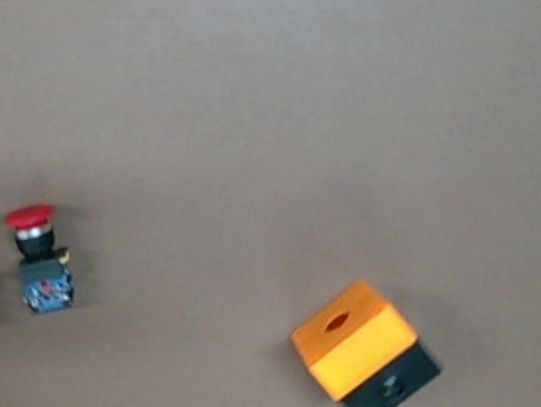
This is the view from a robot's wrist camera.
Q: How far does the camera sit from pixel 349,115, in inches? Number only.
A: 23.5
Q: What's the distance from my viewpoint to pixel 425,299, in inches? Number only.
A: 24.9
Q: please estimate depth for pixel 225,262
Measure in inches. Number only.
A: 23.6
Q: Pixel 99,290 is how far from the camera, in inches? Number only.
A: 23.1
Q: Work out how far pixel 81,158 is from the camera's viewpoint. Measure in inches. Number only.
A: 22.4
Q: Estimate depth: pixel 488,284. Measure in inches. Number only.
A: 25.1
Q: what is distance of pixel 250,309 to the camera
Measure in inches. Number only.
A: 24.0
